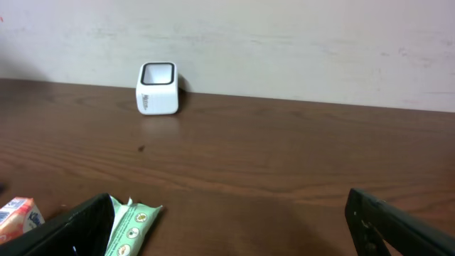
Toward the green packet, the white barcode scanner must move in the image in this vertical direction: down.
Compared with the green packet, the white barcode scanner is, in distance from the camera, farther.
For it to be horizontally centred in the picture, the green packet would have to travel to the right.
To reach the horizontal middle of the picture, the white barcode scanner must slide right.
